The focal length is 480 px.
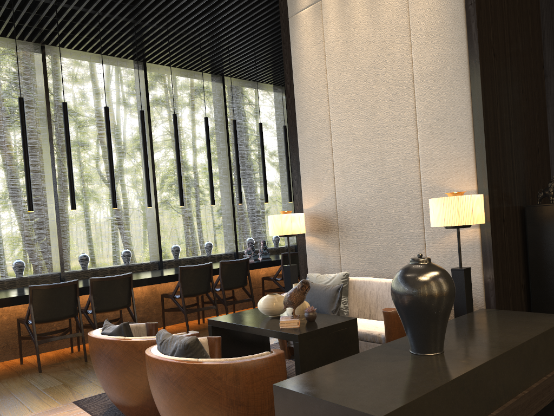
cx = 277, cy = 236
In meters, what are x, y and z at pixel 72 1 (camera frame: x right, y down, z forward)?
(-2.34, -2.69, 5.50)

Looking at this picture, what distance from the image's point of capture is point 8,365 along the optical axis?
16.0ft

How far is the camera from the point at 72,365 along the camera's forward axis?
4.71 m

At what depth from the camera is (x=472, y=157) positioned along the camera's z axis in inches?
145

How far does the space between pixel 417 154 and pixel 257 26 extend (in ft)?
11.9

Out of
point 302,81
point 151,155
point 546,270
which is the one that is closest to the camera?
point 546,270

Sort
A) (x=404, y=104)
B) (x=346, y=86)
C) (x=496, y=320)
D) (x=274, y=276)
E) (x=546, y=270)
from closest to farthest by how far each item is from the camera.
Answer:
(x=496, y=320) → (x=546, y=270) → (x=404, y=104) → (x=346, y=86) → (x=274, y=276)

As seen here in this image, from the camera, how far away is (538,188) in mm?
4189

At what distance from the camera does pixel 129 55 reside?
726 cm

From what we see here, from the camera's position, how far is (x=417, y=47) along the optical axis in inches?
156

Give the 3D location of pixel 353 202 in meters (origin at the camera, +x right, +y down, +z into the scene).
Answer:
(0.73, -0.32, 4.59)

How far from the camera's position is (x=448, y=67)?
3.76 metres

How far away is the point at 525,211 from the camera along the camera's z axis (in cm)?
400

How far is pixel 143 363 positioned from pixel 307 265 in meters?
2.52

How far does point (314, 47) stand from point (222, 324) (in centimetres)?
293

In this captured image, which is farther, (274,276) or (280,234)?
(274,276)

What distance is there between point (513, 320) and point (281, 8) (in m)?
3.93

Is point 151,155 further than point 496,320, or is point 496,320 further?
point 151,155

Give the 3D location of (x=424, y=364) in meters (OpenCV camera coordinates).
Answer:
(0.68, 0.59, 2.20)

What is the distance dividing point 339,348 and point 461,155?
1789 mm

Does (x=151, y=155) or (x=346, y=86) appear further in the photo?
(x=151, y=155)

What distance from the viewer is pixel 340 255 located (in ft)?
15.6

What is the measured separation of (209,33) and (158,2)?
3.72 ft
